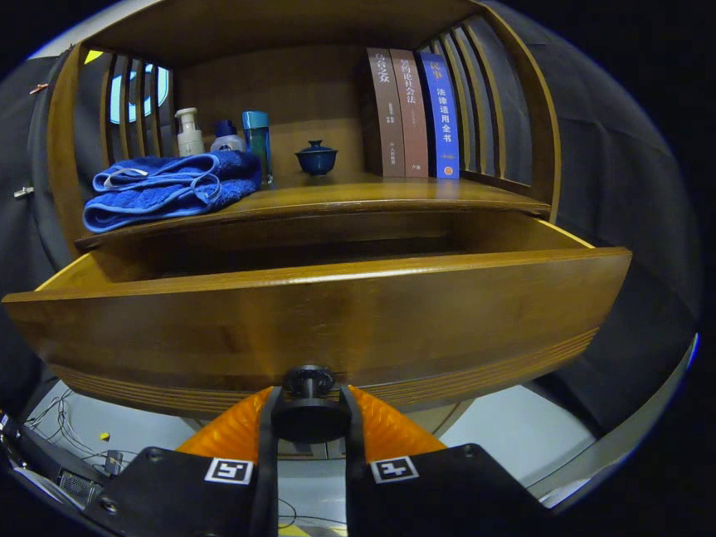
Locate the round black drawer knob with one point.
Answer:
(308, 382)

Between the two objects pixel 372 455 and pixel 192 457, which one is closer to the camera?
pixel 192 457

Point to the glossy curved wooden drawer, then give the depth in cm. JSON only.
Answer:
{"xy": [315, 321], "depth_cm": 12.7}

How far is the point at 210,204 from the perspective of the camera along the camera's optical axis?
19.6cm

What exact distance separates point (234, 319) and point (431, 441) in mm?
108

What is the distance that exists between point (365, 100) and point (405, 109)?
100mm

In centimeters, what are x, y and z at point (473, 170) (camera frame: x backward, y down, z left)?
(-38.9, -18.2, -19.3)

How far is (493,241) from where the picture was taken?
12.34 inches

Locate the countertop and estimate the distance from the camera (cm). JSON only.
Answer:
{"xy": [357, 196], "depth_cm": 23.5}

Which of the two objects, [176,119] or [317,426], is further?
[176,119]

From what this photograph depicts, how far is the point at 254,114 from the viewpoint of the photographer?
12.81 inches

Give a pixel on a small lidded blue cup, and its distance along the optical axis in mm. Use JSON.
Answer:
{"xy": [317, 158], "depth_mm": 395}

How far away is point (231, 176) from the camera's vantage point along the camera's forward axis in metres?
0.25

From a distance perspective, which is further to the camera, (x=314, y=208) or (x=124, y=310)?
(x=314, y=208)

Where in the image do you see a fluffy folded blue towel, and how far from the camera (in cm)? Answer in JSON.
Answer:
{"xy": [170, 187], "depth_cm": 19.2}

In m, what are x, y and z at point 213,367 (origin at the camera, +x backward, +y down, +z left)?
(-0.130, 0.065, 0.081)

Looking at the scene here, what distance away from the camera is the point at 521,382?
0.521ft

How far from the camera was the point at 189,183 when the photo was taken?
0.20 meters

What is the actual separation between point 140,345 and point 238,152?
261 mm

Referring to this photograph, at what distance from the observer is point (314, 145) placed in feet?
1.32

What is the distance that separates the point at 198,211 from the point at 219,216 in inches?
0.92

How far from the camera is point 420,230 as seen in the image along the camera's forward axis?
377mm
